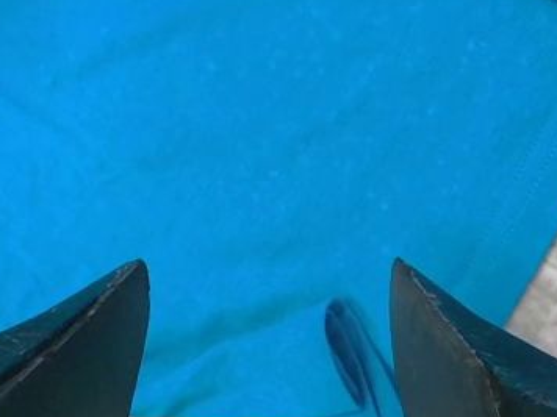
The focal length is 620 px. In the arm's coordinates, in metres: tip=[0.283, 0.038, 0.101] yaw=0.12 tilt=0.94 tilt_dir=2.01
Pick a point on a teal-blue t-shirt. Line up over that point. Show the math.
Teal-blue t-shirt: at (263, 66)
Where the gripper would land: (370, 251)
Offset right in the image ≈ -0.043 m
Offset up in the image ≈ 0.074 m
Image right, in the arm's axes = (cos(yaw), sin(yaw)) = (cos(0.12), sin(0.12)) = (0.993, 0.120)
Image up, in the arm's axes = (-sin(yaw), cos(yaw)) = (-0.120, 0.993)
Move = offset right × image right + offset up × image up = -0.043 × (0.993, 0.120) + 0.074 × (-0.120, 0.993) = (-0.052, 0.068) m
Target = tip + move = (0.283, 0.038) + (-0.052, 0.068) = (0.231, 0.106) m
Length of the move = √((-0.052)² + 0.068²) = 0.086 m
Already lined up (within 0.02 m)? 0.086 ≥ 0.02, so no
